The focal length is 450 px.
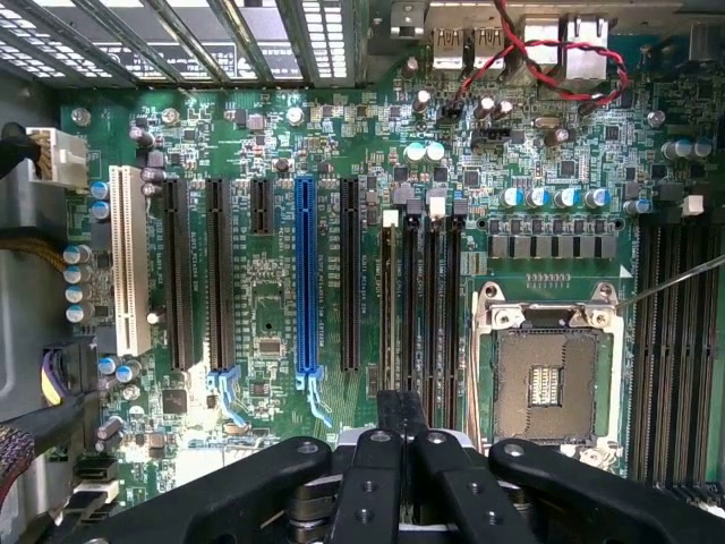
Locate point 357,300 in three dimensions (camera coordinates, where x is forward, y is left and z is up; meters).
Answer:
(0.211, 0.002, -0.011)

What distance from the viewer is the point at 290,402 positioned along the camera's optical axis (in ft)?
0.71

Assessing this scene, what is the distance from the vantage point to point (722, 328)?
0.715 feet

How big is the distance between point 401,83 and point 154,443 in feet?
0.69

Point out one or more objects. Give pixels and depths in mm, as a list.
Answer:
- square silver processor socket (552,375): 217 mm

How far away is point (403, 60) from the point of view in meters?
0.20

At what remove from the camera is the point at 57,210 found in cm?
20.5

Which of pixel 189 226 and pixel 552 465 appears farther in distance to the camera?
pixel 189 226

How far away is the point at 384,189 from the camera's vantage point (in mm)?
209

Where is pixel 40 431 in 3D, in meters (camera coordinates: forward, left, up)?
(0.150, 0.110, -0.053)

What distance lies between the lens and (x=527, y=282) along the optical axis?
21.4 centimetres

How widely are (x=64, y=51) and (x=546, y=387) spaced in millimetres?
251

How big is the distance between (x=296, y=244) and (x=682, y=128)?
191mm

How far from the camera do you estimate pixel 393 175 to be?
209mm

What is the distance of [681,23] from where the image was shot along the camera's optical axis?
0.18 metres

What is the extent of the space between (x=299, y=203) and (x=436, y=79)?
85mm

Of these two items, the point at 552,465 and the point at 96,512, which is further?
the point at 96,512

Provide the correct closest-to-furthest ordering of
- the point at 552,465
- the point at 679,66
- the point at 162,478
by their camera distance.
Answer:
the point at 552,465 < the point at 679,66 < the point at 162,478
